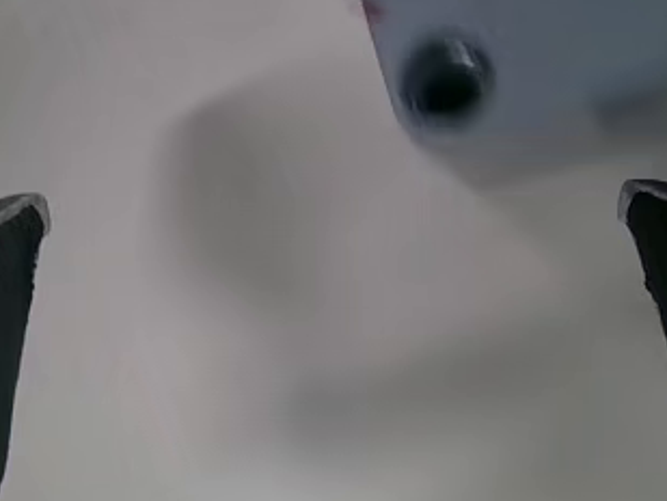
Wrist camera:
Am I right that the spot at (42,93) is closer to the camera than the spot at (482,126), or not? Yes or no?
no
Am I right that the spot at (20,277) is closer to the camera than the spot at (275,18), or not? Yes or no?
yes
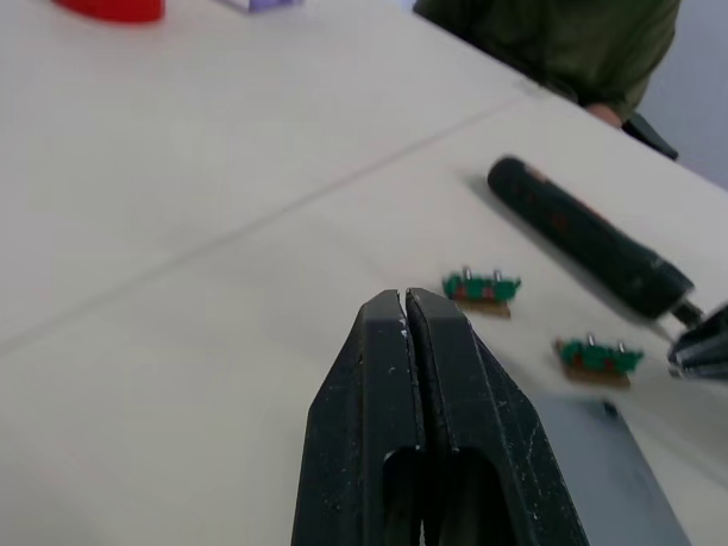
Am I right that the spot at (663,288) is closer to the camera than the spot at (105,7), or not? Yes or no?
yes
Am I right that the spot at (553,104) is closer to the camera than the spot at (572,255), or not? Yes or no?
no
